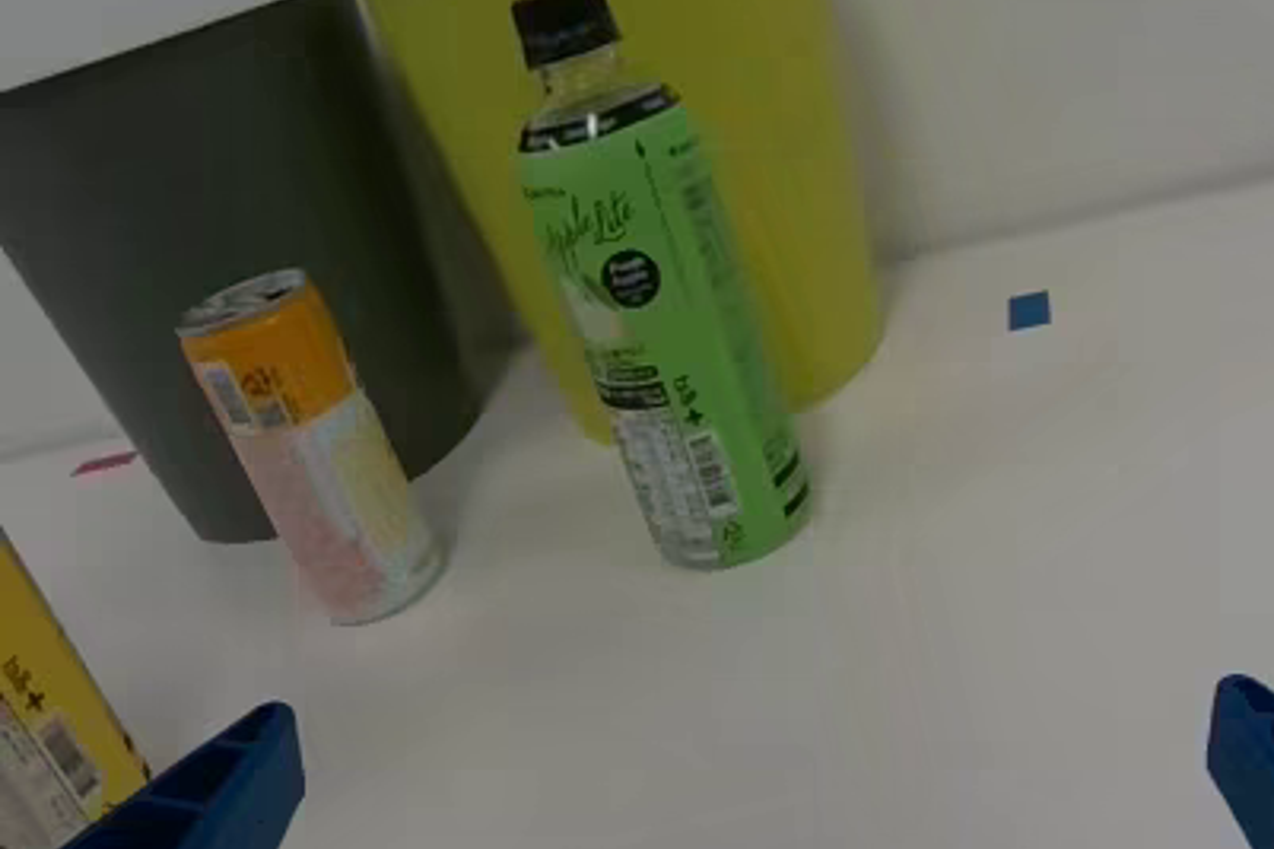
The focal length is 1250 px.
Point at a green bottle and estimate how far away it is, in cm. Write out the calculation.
Location: (621, 195)
Edges: (564, 301), (731, 248)
Span in pixels = √((731 - 564)² + (301 - 248)²) = 175 px
Actual span ≈ 5.9 cm
Depth = focal length · actual span / span in pixels = 1250 · 5.9 / 175 = 42.1 cm
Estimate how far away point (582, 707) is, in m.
0.403
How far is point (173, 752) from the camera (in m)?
0.450
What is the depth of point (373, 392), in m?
0.586
